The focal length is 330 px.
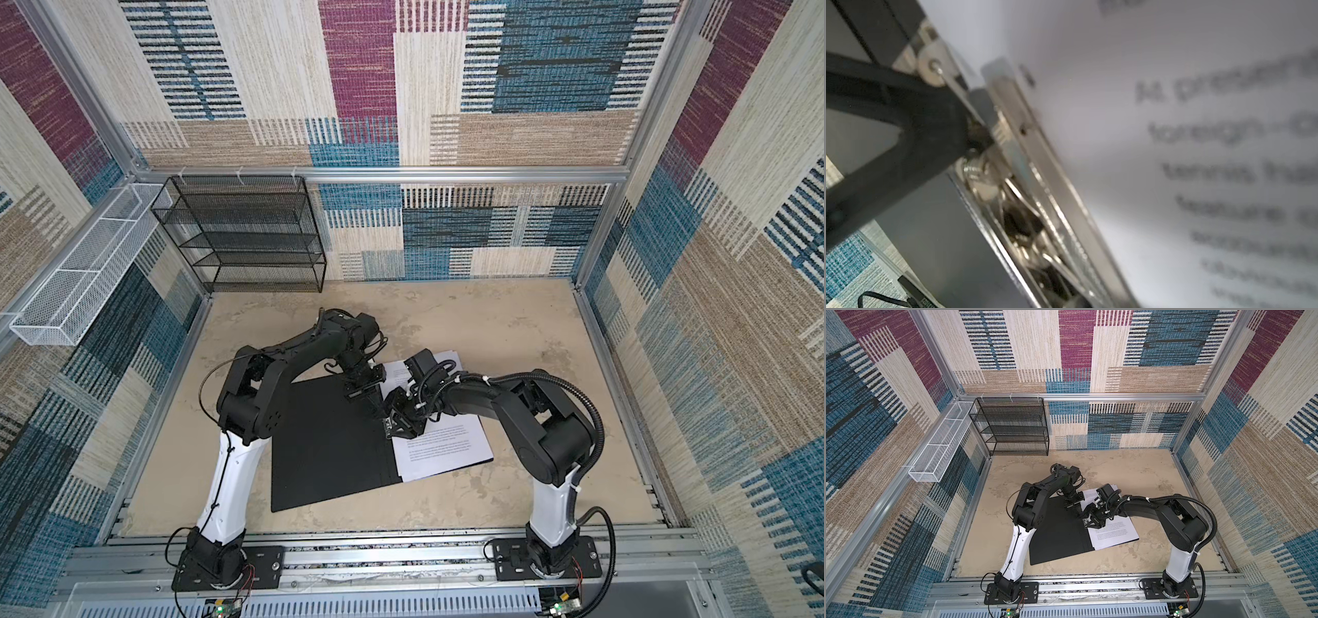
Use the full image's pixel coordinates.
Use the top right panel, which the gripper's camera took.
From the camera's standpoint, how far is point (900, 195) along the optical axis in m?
0.07

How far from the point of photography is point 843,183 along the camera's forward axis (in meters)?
0.06

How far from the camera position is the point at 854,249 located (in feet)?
1.96

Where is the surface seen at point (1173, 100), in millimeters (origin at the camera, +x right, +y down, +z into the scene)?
(13, -7, 52)

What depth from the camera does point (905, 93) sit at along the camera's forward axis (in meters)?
0.07

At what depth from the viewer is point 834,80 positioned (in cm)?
5.6

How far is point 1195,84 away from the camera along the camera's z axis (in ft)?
0.16

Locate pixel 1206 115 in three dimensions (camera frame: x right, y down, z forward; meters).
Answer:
(0.017, -0.005, 0.052)

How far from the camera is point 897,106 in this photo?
0.218ft

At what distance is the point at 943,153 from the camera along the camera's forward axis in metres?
0.07
